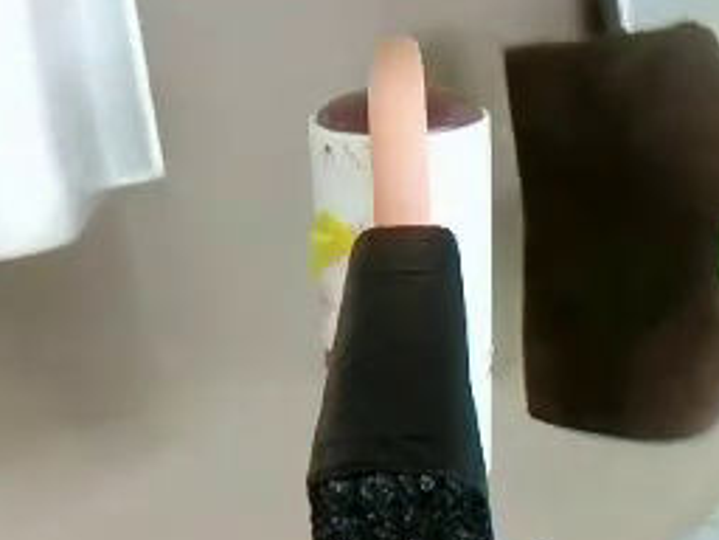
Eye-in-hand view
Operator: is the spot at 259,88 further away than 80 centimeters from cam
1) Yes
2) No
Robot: 2) No
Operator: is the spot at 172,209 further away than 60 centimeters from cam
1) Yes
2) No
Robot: 2) No
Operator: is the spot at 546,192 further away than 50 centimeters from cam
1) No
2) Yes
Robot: 1) No
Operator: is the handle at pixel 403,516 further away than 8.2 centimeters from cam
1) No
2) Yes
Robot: 2) Yes
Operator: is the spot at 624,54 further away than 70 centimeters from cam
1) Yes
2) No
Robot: 2) No
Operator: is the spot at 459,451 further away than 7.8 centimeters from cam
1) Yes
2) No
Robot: 1) Yes
